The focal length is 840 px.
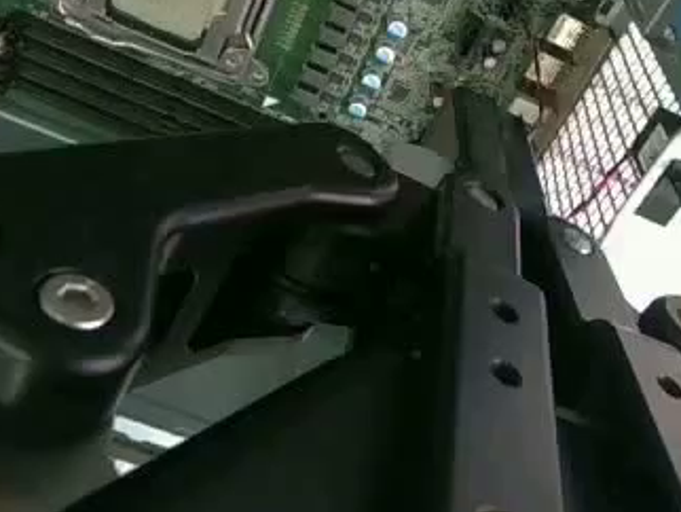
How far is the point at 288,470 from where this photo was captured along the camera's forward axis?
7.3 centimetres

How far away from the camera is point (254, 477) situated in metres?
0.071

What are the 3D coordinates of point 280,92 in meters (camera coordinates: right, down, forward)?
(-0.026, -0.073, 0.369)

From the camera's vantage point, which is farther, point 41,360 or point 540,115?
point 540,115

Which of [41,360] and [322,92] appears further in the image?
[322,92]

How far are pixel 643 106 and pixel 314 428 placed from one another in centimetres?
20.9

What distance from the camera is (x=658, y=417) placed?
0.282ft

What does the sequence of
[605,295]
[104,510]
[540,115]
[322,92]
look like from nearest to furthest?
[104,510]
[605,295]
[540,115]
[322,92]

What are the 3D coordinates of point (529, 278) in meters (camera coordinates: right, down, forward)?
(0.028, 0.003, 0.121)

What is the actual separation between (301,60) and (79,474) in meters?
0.302

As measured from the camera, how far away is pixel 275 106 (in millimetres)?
373

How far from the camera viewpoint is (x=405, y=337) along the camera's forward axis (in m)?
0.103

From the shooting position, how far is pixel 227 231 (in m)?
0.096

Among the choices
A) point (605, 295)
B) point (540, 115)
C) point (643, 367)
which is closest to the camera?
point (643, 367)

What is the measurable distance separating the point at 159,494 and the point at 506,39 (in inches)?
11.90

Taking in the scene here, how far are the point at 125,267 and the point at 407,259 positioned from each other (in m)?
0.044

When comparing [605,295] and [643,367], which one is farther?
[605,295]

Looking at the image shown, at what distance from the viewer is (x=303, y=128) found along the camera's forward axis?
4.48 inches

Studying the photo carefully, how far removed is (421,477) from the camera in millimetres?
73

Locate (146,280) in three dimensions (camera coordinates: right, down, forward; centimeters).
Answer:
(-1.8, 0.2, 8.0)

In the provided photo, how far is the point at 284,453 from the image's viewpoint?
0.246 ft

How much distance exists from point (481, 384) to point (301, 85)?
0.965 ft

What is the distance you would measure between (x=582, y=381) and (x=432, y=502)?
0.136 feet
